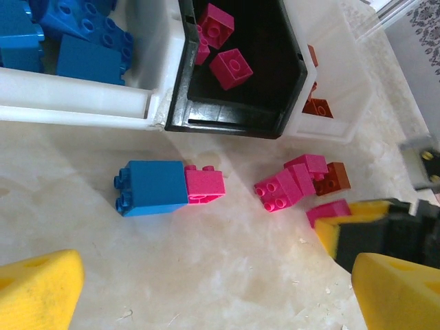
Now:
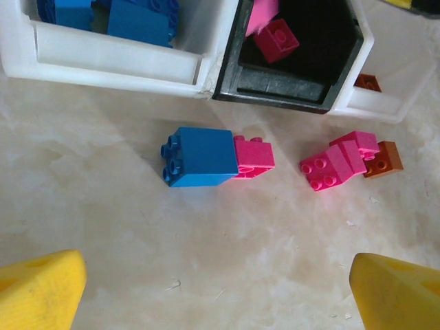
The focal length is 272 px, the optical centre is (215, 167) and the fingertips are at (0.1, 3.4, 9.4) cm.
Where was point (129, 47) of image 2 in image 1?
[78, 86]
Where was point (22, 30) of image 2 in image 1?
out of view
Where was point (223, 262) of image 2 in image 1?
[176, 288]
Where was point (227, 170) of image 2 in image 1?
[177, 201]
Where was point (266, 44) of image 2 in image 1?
[221, 72]
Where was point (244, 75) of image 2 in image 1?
[194, 107]
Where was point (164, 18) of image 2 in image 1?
[116, 54]
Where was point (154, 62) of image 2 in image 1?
[104, 99]
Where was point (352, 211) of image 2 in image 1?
[305, 229]
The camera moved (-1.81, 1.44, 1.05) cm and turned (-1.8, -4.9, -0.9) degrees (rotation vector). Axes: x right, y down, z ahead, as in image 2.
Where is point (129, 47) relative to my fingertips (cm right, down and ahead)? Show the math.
Same point in image 1: (78, 86)
Lens distortion: small
Without the rotation = (78, 86) rotated by (1.8, 4.9, 0.9) degrees = (106, 78)
Disparity in y = 78 - 47 = 31 px
Pixels from centre = 78 - 167 = -89 px
Depth = (focal length * move down - pixels from centre * move ahead) / disparity = (272 * 1.44 - (-89) * 1.05) / 31 = (391.68 - (-93.45)) / 31 = 485.13 / 31 = 15.6 cm
Right of the camera = (x - centre x) * depth / focal length = (129 - 215) * 15.6 / 272 = -4.9 cm
Down from the camera = (y - centre y) * depth / focal length = (47 - 167) * 15.6 / 272 = -6.9 cm
From the fingertips = (right, down, depth) - fingertips = (-4.9, -6.9, 15.6) - (0.1, 3.4, 9.4) = (-5.0, -10.3, 6.2) cm
Between the fingers? no
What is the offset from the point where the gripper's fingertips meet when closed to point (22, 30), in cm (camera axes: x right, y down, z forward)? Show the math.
Same point in image 1: out of view, so can't triangulate
Depth by eye ≈ 12.9 cm
Right of the camera ≈ -9.3 cm
Down from the camera ≈ -6.6 cm
From the fingertips = (right, down, depth) - fingertips = (-9.3, -6.6, 12.9) - (0.1, 3.4, 9.4) = (-9.4, -10.0, 3.5) cm
Between the fingers? no
